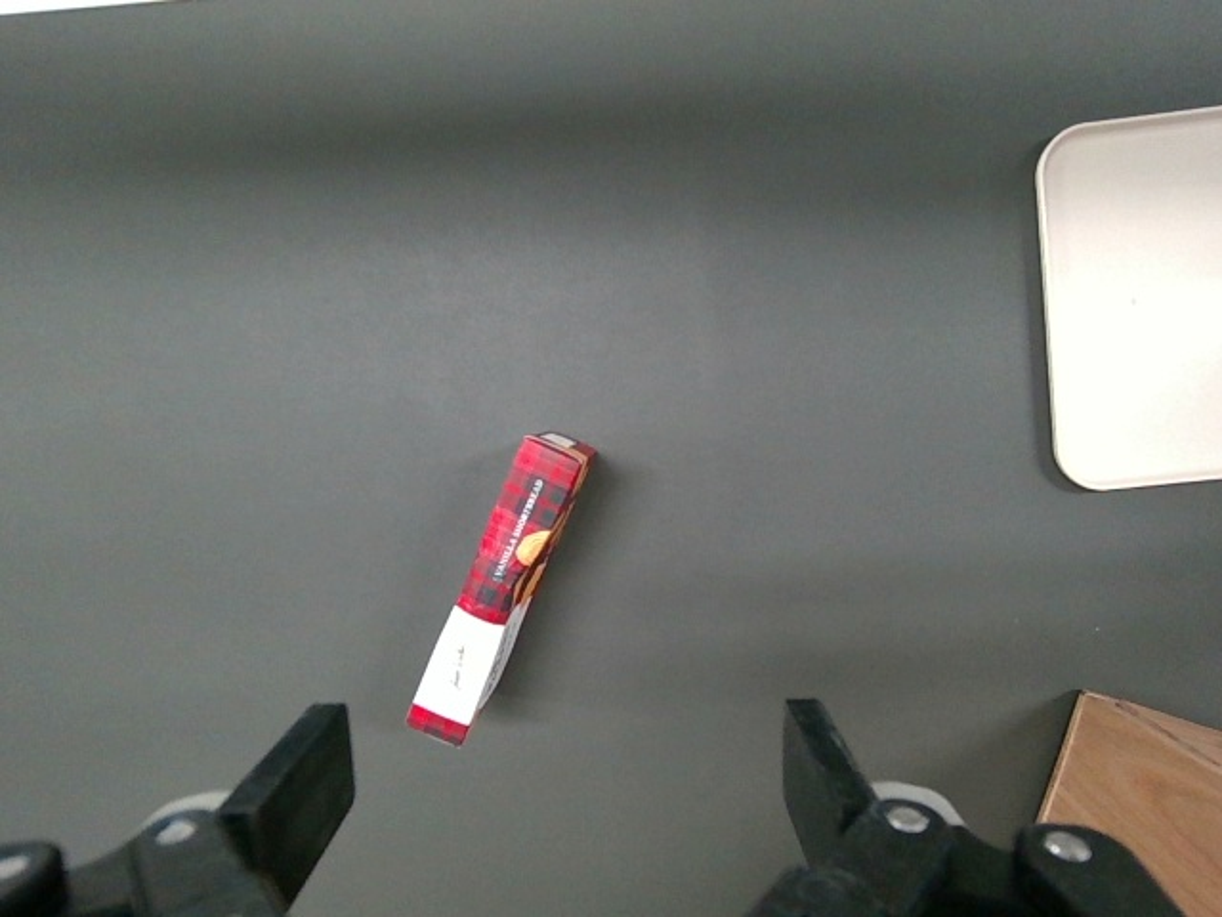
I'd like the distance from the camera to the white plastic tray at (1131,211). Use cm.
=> 54.6 centimeters.
